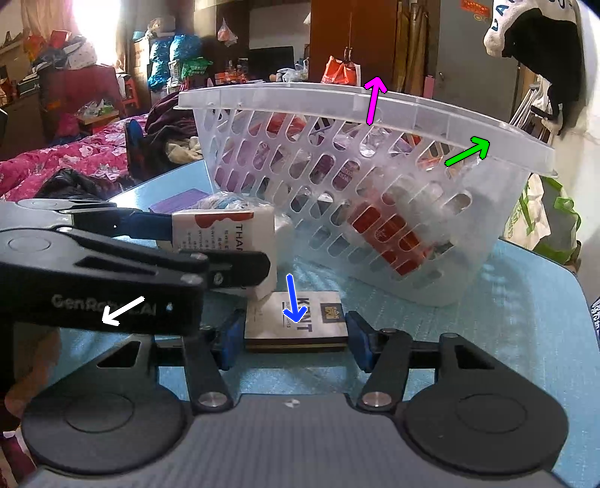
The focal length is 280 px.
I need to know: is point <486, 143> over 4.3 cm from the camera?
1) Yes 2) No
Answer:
1
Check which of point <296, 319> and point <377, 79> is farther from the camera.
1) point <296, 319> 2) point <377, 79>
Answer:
2
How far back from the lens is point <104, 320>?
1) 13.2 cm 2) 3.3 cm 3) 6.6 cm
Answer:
3
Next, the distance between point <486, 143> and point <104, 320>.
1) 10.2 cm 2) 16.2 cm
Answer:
2
